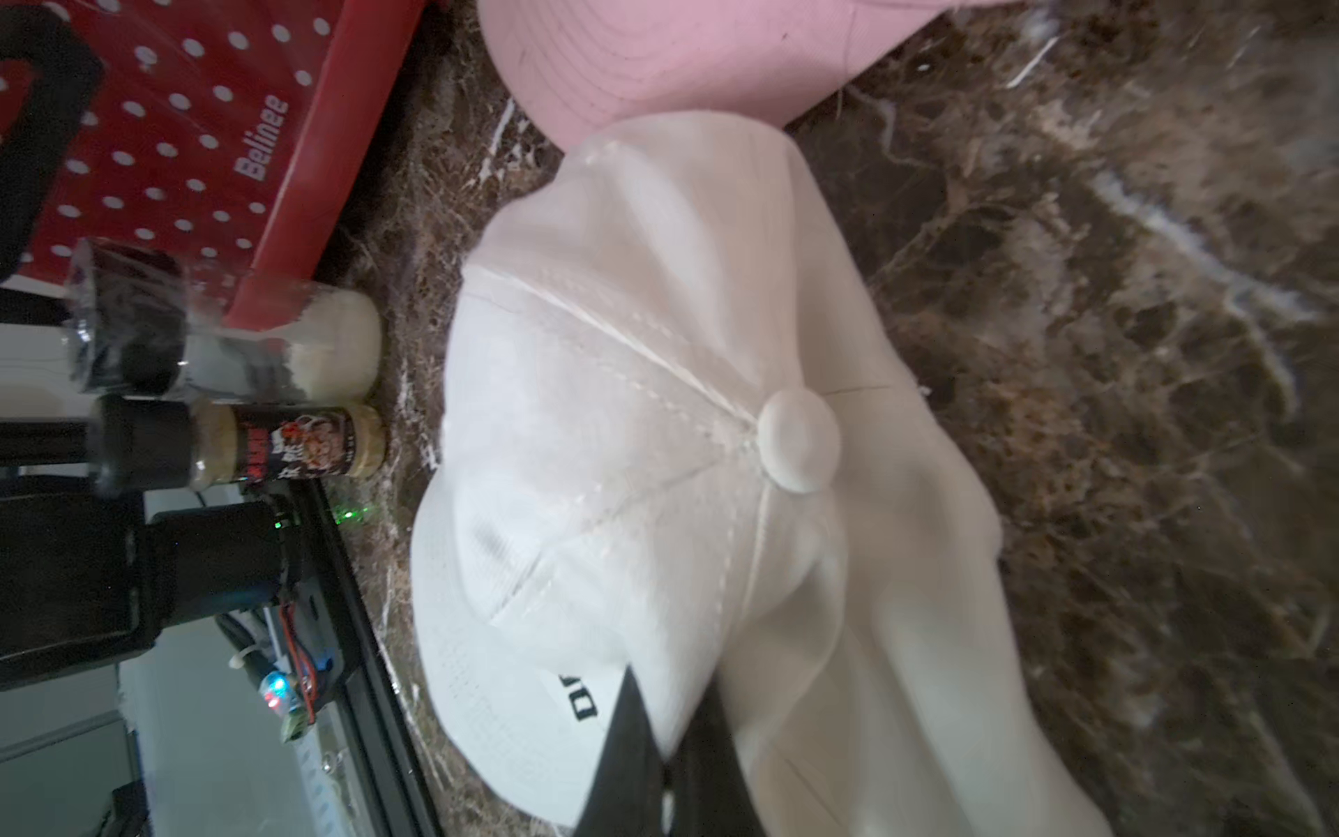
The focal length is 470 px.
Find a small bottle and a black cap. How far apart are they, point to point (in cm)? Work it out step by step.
Small bottle: pixel (197, 446), depth ≈ 20.6 cm
Black cap: pixel (137, 431), depth ≈ 19.1 cm
Offset across the image ≈ 1.2 cm
Depth offset = 20.6 − 19.1 = 1.5 cm
Total distance = √(offset across the image² + depth offset²) = √(1.2² + 1.5²) = 1.9 cm
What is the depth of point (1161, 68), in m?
0.106
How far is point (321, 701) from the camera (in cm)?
28.6
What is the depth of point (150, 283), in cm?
19.5
